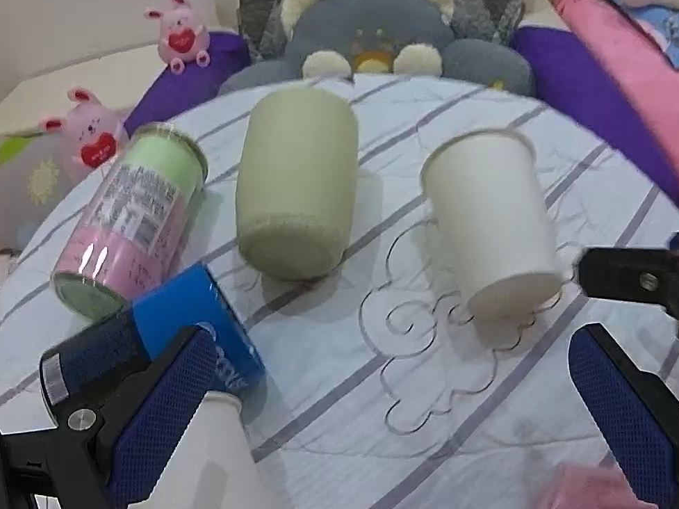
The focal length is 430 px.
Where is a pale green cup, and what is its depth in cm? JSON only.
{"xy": [296, 178], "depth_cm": 22.2}
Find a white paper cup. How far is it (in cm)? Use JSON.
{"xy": [481, 188], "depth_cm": 21.1}
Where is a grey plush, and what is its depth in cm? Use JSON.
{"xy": [381, 14], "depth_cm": 76.2}
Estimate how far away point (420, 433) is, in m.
0.180
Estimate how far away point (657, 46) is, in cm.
74.6
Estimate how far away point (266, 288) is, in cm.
24.2
